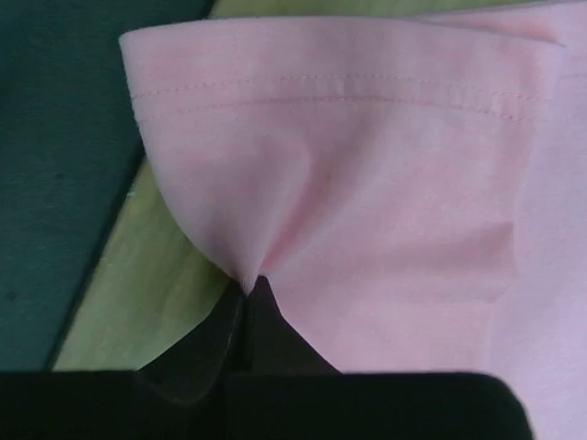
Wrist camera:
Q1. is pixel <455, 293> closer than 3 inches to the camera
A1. Nope.

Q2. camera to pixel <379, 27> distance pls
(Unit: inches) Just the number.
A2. 5.6

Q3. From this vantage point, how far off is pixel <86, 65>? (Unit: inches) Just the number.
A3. 5.1

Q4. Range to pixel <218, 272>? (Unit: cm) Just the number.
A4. 15.2

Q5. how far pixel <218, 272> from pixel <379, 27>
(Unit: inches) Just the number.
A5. 3.4

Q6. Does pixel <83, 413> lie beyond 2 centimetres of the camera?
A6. Yep.

